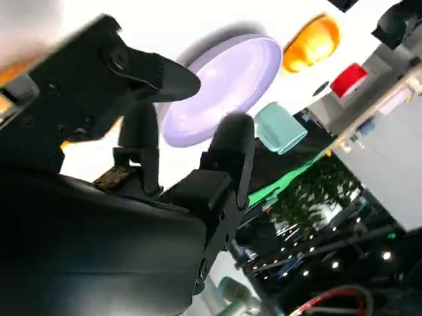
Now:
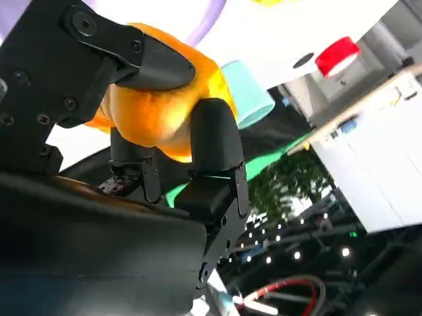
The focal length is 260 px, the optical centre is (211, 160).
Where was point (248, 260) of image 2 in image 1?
[285, 275]
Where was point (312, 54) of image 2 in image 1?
[328, 82]
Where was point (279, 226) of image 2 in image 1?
[311, 236]
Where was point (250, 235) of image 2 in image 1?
[282, 249]
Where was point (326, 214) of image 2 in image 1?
[358, 218]
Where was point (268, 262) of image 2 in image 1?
[305, 275]
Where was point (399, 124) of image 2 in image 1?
[418, 120]
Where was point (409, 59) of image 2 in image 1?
[416, 59]
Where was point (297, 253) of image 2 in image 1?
[335, 263]
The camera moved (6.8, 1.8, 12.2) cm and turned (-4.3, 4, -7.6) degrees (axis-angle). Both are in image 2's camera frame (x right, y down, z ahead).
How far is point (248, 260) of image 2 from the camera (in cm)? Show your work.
Match in image 1: (285, 275)
Lens distortion: small
Corrected for the turn = (285, 275) rotated by (4.3, -4, 7.6) degrees = (250, 258)
Parallax in x = 250 − 248 = 2 px, too small to triangulate
Estimated depth ≈ 493.2 cm
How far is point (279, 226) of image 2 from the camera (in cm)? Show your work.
Match in image 1: (311, 236)
Lens distortion: small
Corrected for the turn = (311, 236) rotated by (4.3, -4, 7.6) degrees = (280, 225)
Parallax in x = 280 − 279 = 1 px, too small to triangulate
Estimated depth ≈ 457.6 cm
